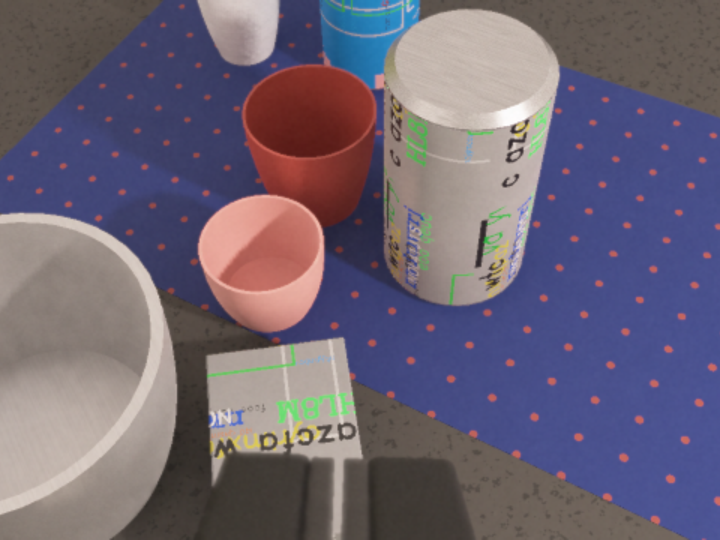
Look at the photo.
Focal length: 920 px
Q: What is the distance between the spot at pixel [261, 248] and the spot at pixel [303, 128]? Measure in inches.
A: 3
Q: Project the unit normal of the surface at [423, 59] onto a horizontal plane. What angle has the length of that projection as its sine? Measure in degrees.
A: 0
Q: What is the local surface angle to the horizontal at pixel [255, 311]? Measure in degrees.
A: 84
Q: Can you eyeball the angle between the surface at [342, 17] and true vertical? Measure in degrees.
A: 0
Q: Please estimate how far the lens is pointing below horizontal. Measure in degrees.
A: 54
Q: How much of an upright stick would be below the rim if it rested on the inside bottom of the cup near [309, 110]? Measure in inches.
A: 2
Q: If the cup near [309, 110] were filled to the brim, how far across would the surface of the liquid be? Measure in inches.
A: 2
